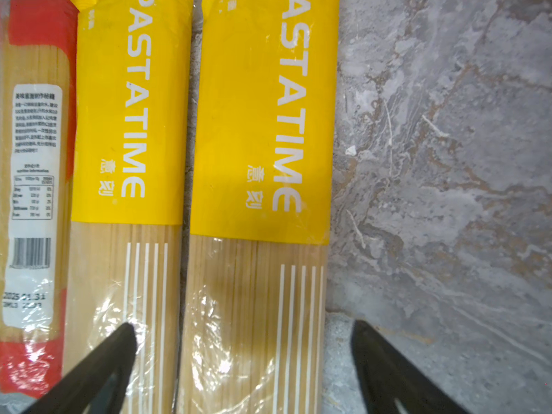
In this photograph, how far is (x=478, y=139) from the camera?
0.470 ft

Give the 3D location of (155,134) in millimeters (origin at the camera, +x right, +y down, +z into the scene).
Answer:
(-75, -42, 133)

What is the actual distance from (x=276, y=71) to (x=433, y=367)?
0.569 ft

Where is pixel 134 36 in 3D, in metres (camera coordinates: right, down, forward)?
(-0.089, -0.102, 0.133)

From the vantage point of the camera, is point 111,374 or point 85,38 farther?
point 85,38

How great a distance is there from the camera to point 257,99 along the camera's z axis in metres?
0.12

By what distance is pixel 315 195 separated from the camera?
0.13 m

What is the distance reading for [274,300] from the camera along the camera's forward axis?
0.12 m

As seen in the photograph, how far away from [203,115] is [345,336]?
14.9cm

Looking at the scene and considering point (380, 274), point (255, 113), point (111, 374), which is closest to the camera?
point (111, 374)

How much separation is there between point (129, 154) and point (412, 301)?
184mm

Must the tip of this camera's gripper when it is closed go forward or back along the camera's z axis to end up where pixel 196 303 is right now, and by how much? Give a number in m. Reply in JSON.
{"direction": "forward", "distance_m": 0.032}

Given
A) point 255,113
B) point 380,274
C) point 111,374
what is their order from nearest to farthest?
point 111,374 → point 255,113 → point 380,274

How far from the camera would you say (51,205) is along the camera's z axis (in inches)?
5.59

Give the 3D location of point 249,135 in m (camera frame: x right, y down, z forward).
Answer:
(-0.015, -0.037, 0.124)

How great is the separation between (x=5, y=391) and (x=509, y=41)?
37.5 cm

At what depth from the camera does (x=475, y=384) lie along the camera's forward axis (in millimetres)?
140

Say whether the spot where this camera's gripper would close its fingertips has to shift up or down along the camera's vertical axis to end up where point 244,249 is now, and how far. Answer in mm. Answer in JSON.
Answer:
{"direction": "up", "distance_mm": 28}

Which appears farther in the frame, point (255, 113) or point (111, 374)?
point (255, 113)

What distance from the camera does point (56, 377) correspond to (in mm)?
141

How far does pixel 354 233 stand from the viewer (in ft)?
0.48

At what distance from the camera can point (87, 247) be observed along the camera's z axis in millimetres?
133

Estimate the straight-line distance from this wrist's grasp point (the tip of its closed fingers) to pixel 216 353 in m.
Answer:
0.04

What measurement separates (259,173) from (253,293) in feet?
0.20

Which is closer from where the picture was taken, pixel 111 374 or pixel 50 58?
pixel 111 374

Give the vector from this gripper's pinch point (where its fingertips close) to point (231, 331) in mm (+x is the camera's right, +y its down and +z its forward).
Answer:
(-8, 13, 28)

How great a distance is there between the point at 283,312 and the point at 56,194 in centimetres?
17.3
